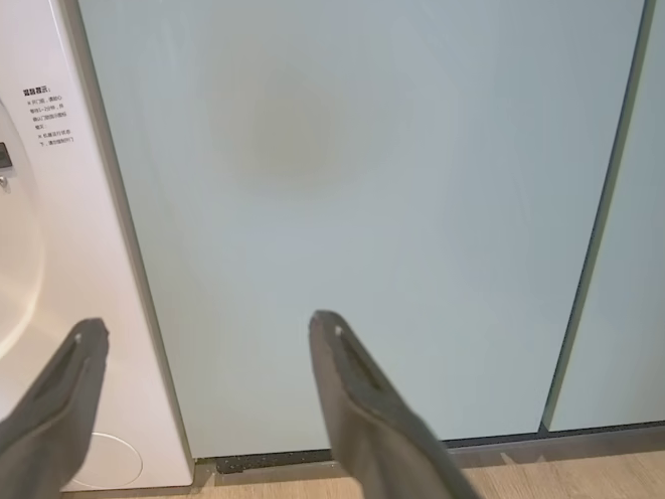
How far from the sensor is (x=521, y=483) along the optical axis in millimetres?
676

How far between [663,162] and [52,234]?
0.53 metres

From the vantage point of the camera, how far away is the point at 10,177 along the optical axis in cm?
38.3

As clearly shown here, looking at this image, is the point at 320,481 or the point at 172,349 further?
the point at 320,481

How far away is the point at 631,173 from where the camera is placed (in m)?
0.48

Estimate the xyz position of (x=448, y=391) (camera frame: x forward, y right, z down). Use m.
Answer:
(0.578, 0.122, 0.158)

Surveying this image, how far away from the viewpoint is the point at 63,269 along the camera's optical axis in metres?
0.42

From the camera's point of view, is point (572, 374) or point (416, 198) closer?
point (416, 198)

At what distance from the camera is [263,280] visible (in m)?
0.46

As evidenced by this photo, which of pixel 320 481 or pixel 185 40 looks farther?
pixel 320 481

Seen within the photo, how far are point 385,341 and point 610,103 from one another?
27.7 centimetres

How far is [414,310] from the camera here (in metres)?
0.51

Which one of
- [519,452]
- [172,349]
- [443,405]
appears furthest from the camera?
[519,452]

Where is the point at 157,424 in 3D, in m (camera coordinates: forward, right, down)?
(0.532, -0.199, 0.204)

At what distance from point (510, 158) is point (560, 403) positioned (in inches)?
12.54

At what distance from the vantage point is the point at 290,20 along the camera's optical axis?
361 millimetres

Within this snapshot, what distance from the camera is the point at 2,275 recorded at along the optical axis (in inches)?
16.75

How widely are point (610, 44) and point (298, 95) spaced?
0.24m

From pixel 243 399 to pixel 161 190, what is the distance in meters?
0.26

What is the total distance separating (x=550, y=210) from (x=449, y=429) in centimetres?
27.9

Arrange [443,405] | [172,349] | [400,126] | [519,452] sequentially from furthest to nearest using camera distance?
1. [519,452]
2. [443,405]
3. [172,349]
4. [400,126]

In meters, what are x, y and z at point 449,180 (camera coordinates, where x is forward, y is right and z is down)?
(0.451, 0.094, -0.057)

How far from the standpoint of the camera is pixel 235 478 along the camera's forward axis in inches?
25.28
